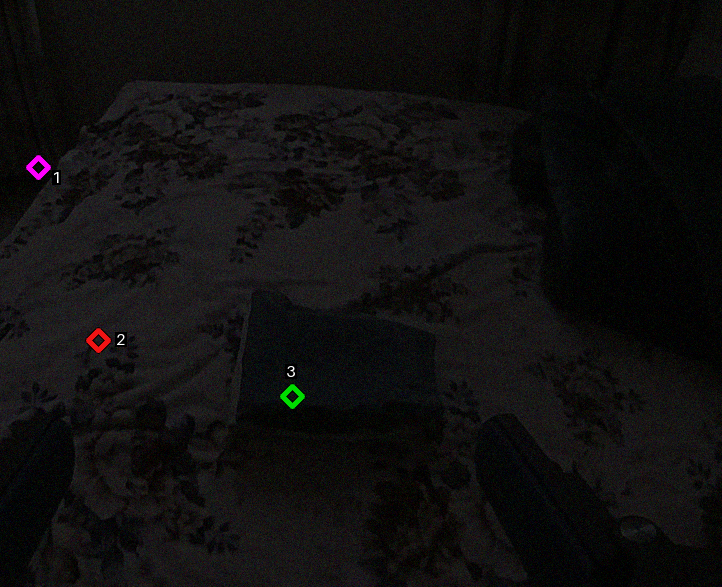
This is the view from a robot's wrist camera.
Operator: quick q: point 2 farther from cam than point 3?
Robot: yes
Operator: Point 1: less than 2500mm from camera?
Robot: yes
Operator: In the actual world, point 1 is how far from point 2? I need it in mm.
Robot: 1453mm
